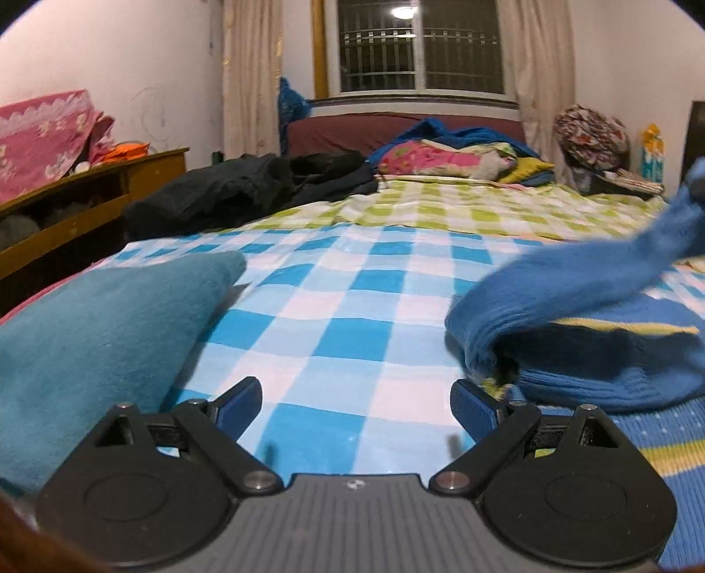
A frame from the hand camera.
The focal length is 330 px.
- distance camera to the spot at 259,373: 9.0 inches
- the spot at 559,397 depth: 6.6 inches
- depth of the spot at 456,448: 6.3 inches
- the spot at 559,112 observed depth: 59.6 inches
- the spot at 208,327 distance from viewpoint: 11.3 inches
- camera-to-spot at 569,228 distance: 22.3 inches
